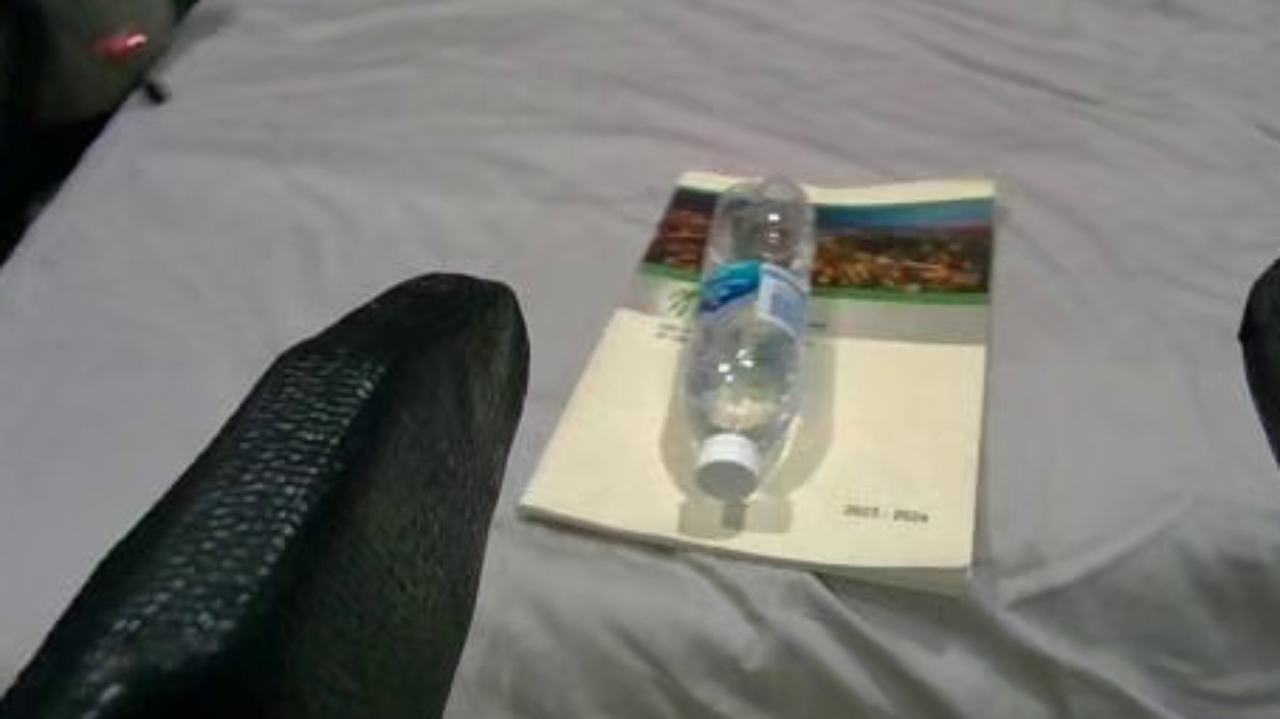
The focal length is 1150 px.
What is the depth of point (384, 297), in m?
0.089
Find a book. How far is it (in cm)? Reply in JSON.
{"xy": [869, 494], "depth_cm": 50.2}
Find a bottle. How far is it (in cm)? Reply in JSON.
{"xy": [742, 362], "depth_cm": 51.9}
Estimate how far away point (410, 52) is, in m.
0.864
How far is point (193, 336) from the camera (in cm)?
60.1
